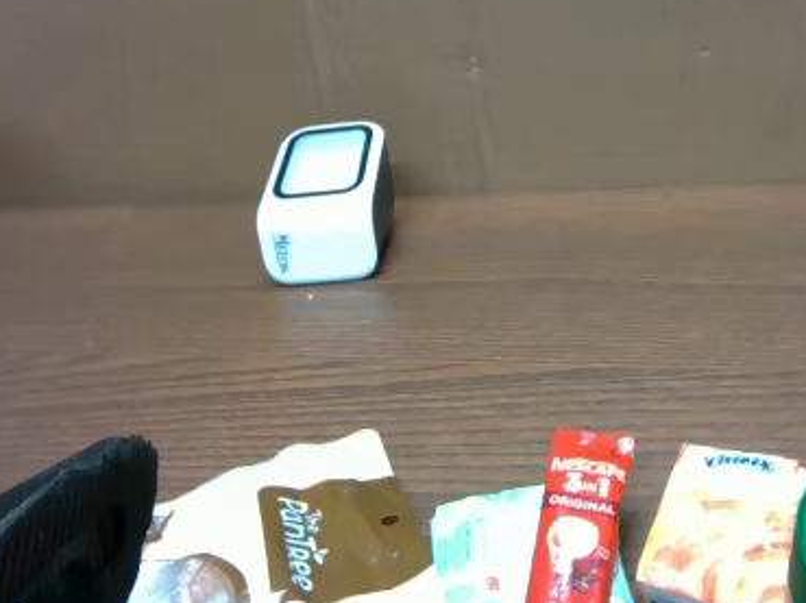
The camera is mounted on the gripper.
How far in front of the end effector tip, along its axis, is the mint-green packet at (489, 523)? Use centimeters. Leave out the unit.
13.6
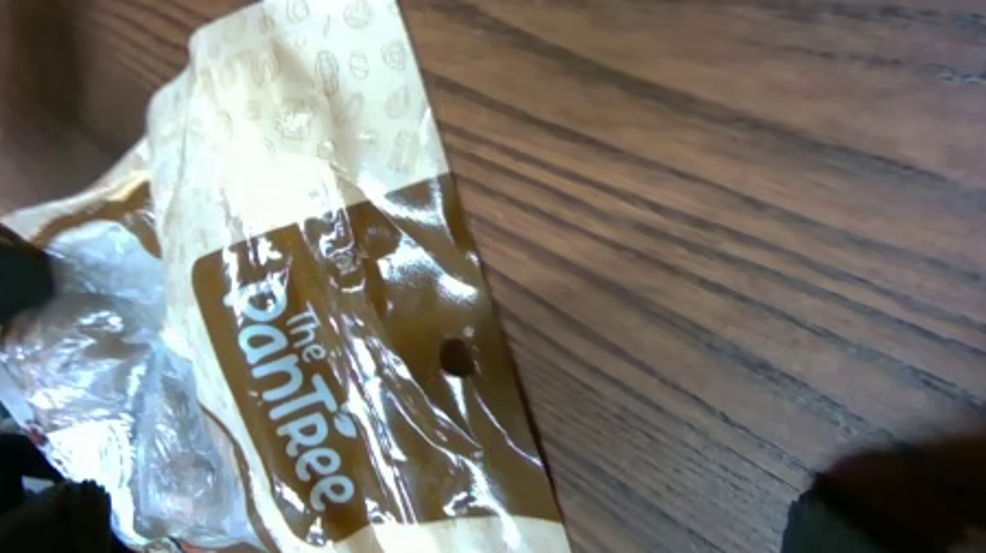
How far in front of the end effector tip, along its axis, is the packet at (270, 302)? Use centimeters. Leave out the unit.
5.8
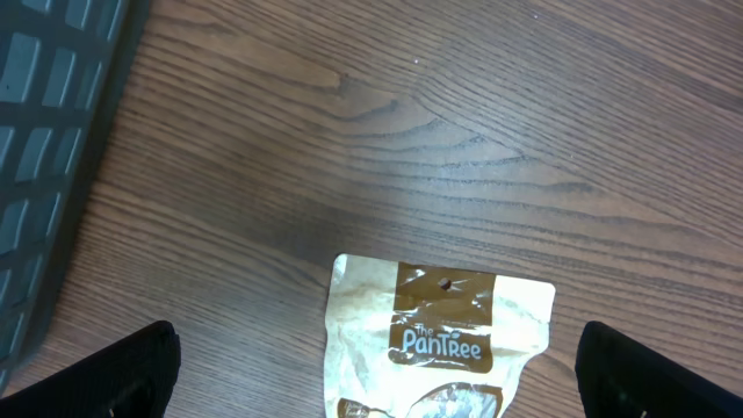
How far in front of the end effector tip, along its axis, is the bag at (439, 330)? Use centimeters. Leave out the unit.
13.4
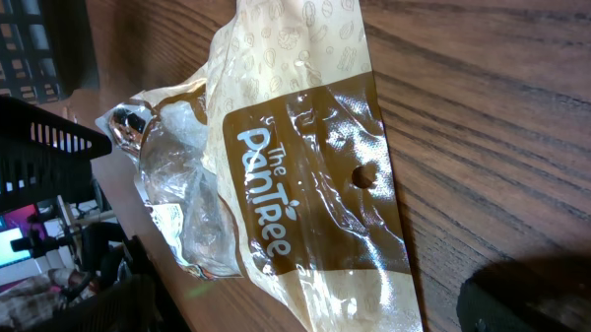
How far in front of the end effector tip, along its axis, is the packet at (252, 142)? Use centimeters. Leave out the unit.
4.9
